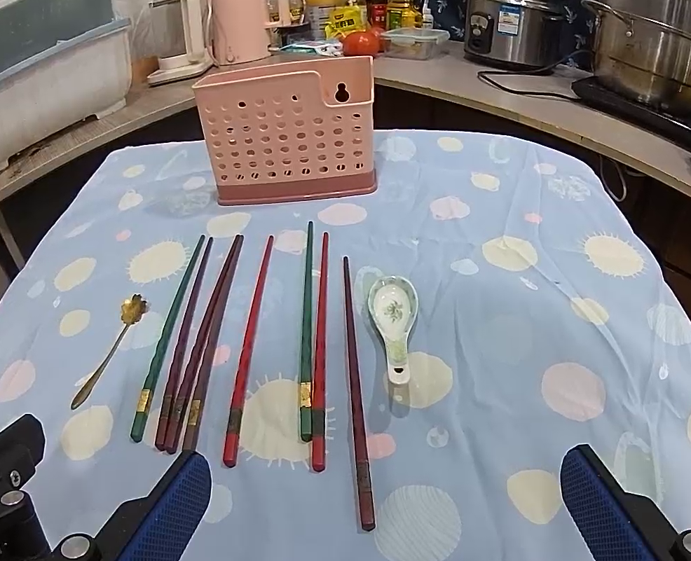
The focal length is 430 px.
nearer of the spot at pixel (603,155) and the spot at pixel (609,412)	the spot at pixel (609,412)
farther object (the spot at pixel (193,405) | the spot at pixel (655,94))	the spot at pixel (655,94)
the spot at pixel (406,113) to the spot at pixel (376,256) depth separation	56 centimetres
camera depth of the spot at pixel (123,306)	36 centimetres
